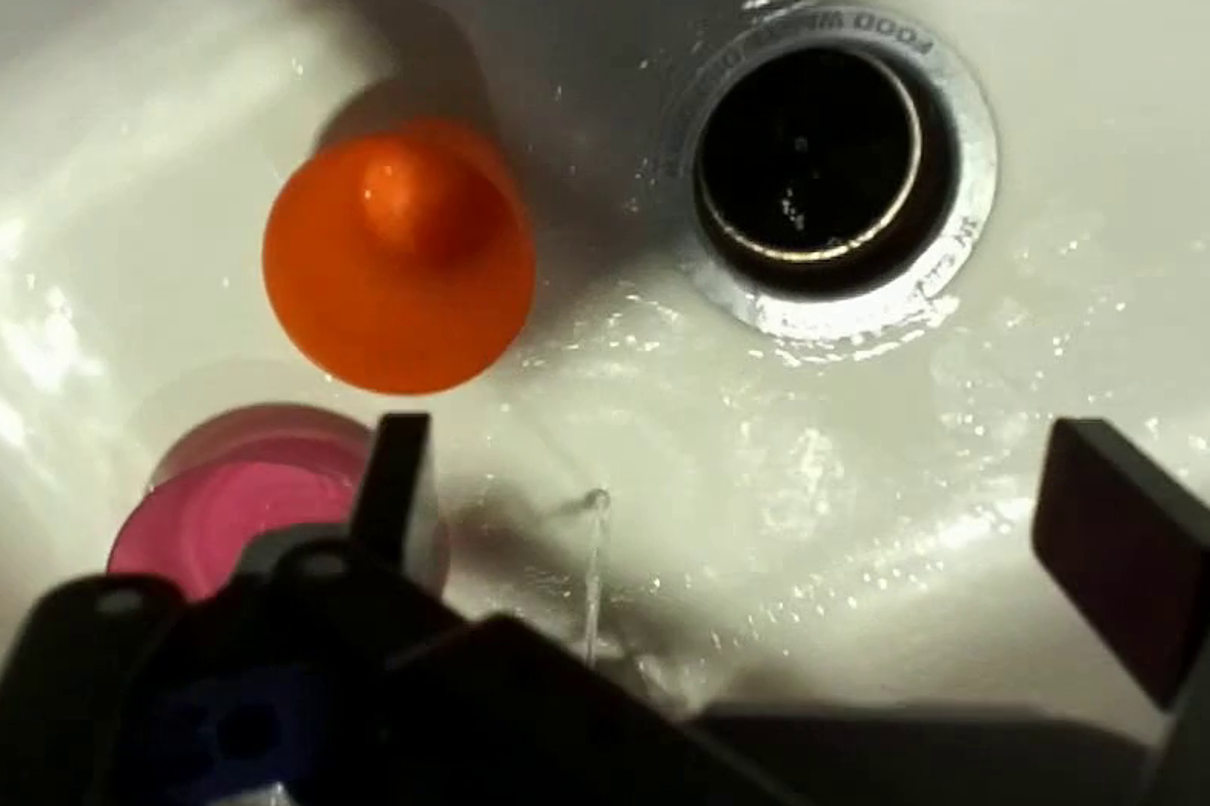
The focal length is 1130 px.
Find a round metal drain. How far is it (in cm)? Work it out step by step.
Location: (829, 140)
Edges: (726, 309), (928, 35)
Size in the image = √((928 - 726)² + (309 - 35)²) = 340 px
Physical size ≈ 11.2 cm
Depth = focal length × physical size / size in the image = 1130 × 11.2 / 340 = 37.2 cm
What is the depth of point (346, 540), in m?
0.122
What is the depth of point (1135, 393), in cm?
39.2
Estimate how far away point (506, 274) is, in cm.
31.7
